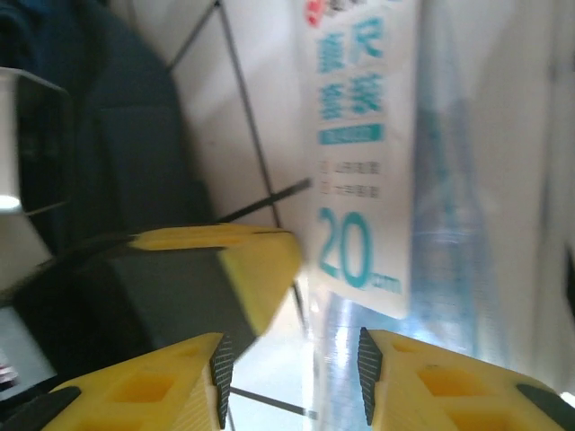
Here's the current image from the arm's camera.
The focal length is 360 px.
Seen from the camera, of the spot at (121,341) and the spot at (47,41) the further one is the spot at (47,41).
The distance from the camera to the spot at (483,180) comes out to 9 cm.
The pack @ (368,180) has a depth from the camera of 12 cm.
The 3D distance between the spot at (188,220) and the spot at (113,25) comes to 13 cm.
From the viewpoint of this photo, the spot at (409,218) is 11 cm away.
